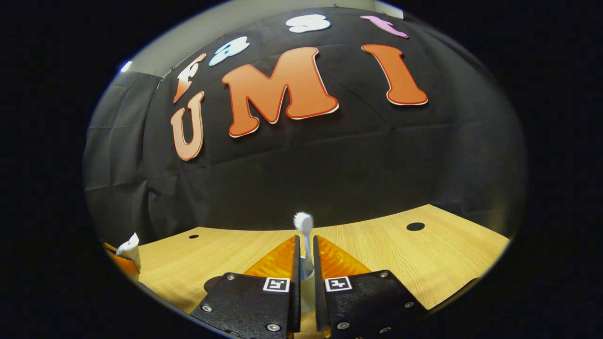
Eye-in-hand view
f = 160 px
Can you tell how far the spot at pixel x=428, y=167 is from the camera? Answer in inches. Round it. I'd estimate 15 in.
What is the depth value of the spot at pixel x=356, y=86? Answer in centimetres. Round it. Roughly 35 cm from the viewpoint.
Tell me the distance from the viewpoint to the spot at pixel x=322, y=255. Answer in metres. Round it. Maybe 0.10 m.
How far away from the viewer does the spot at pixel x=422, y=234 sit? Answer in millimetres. Maybe 264 mm.
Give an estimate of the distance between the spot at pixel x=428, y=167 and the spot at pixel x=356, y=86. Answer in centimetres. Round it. Looks like 37 cm.
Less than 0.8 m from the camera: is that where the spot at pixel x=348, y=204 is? yes
